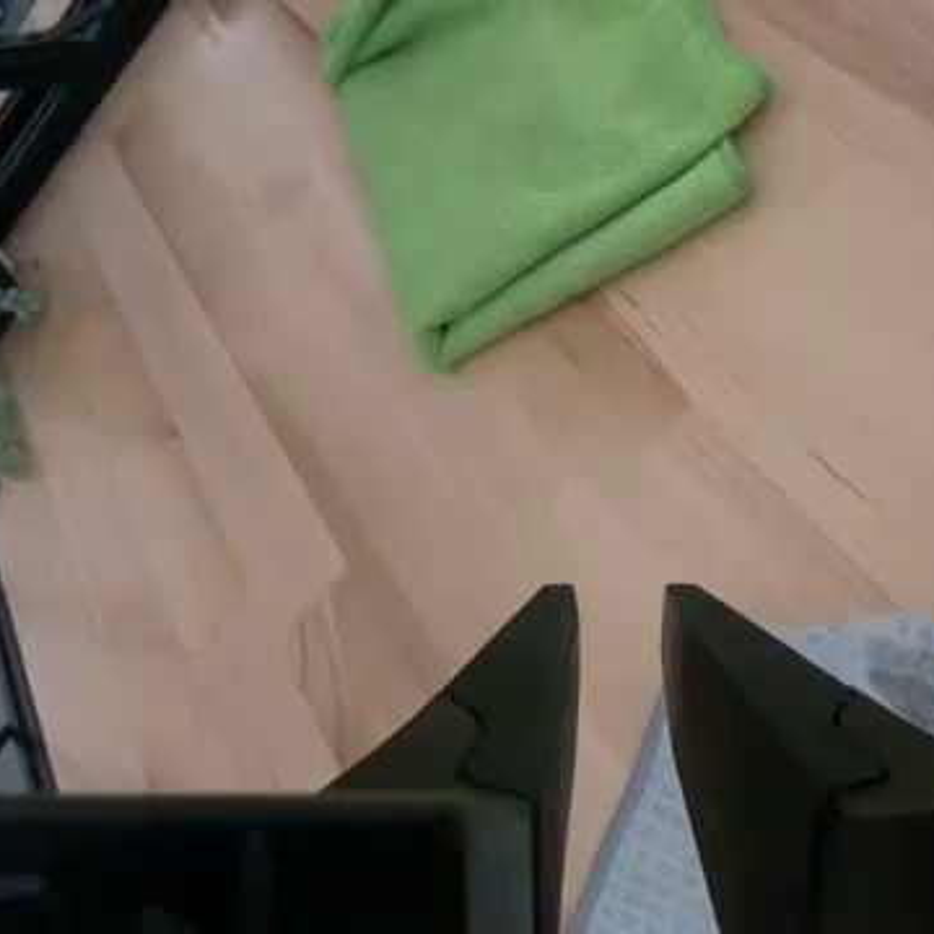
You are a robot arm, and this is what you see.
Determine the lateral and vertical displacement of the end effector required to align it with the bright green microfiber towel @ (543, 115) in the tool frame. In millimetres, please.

15 mm left; 70 mm up

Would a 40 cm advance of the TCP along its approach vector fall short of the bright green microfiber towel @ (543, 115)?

no

